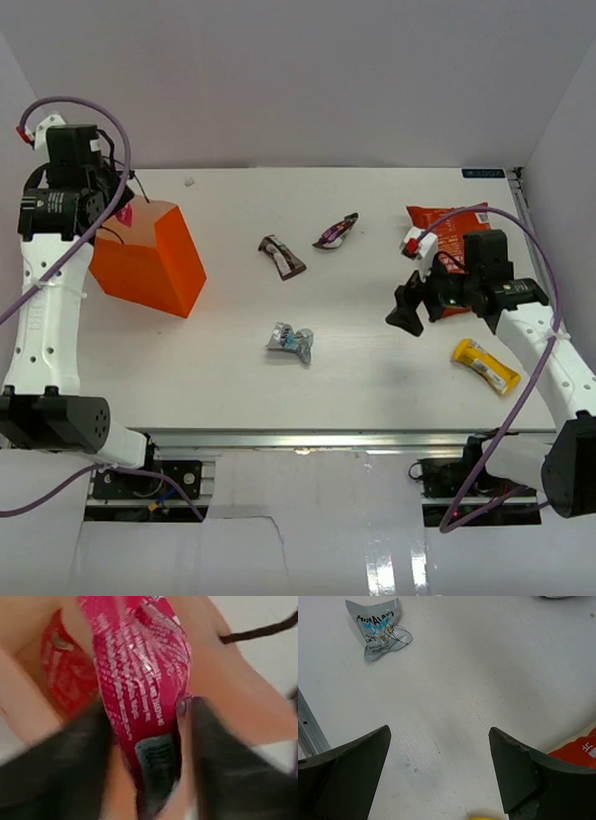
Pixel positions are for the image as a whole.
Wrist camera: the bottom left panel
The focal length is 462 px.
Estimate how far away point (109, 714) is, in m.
0.118
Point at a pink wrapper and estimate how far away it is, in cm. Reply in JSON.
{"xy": [142, 663], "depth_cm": 11.4}
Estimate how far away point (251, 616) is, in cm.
52.9
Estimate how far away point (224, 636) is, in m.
0.233
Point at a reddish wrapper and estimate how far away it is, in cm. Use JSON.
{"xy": [68, 676], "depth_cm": 41.8}
